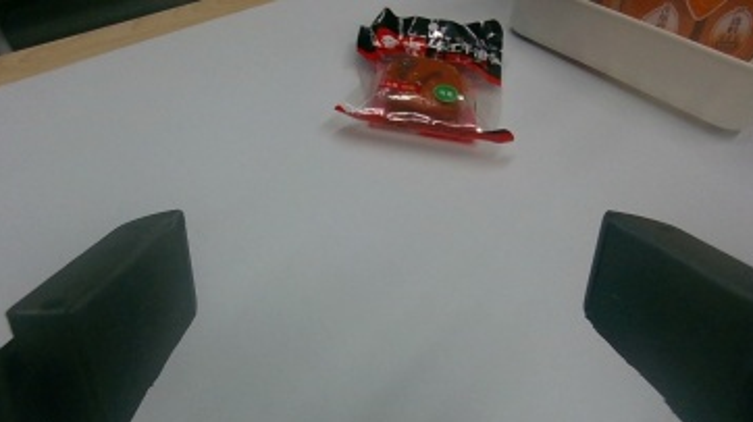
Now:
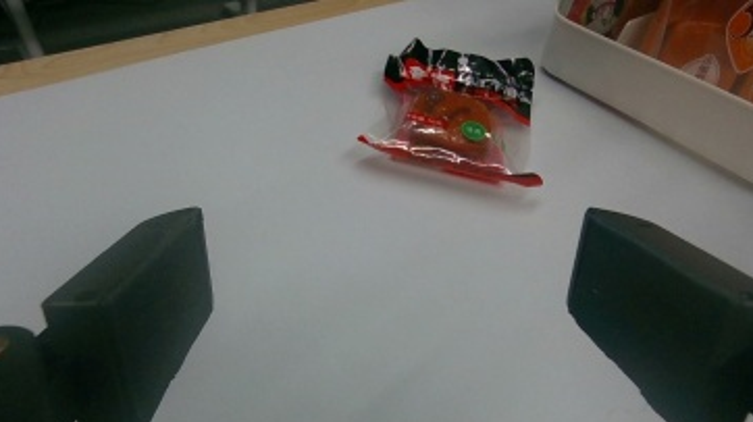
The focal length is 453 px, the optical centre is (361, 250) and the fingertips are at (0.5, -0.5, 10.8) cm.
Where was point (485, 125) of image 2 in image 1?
[457, 88]
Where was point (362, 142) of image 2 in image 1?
[340, 111]
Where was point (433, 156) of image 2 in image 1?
[409, 121]
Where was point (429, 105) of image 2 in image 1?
[402, 72]
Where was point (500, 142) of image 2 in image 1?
[472, 102]
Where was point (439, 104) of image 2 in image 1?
[412, 70]
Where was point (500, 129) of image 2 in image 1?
[472, 91]
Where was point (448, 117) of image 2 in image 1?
[421, 82]
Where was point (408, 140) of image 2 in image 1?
[384, 107]
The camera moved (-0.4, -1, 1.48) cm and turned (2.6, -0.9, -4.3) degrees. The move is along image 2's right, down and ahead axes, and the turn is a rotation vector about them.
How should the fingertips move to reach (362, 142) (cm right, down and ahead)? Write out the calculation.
In image 1: (340, 111)
Lens distortion: small
With the camera's turn undone = (340, 111) rotated by (-2.6, 0.9, 4.3) degrees = (357, 132)
Parallax in y = 132 - 142 = -10 px
Pixels from centre = 132 - 250 = -118 px
Depth = (focal length * move down - pixels from centre * move ahead) / parallax = (453 * (-1) - (-118) * 1.48) / (-10) = (-453 - (-174.64)) / (-10) = -278.36 / (-10) = 27.8 cm
Right of the camera = (x - centre x) * depth / focal length = (362 - 361) * 27.8 / 453 = 0.1 cm
Down from the camera = (y - centre y) * depth / focal length = (142 - 250) * 27.8 / 453 = -6.6 cm
From the fingertips = (right, down, depth) - fingertips = (0.1, -6.6, 27.8) - (0.5, -0.5, 10.8) = (-0.4, -6.1, 17.0) cm
Between the fingers? no
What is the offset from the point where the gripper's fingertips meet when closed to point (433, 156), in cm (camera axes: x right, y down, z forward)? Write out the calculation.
In image 1: (409, 121)
Lens distortion: small
With the camera's turn undone = (409, 121) rotated by (-2.6, 0.9, 4.3) degrees = (424, 147)
Parallax in x = 424 - 433 = -9 px, too small to triangulate
Estimated depth: about 28.1 cm
Right of the camera = (x - centre x) * depth / focal length = (433 - 361) * 28.1 / 453 = 4.5 cm
Down from the camera = (y - centre y) * depth / focal length = (156 - 250) * 28.1 / 453 = -5.8 cm
From the fingertips = (right, down, depth) - fingertips = (4.5, -5.8, 28.1) - (0.5, -0.5, 10.8) = (4.0, -5.3, 17.3) cm
Between the fingers? no
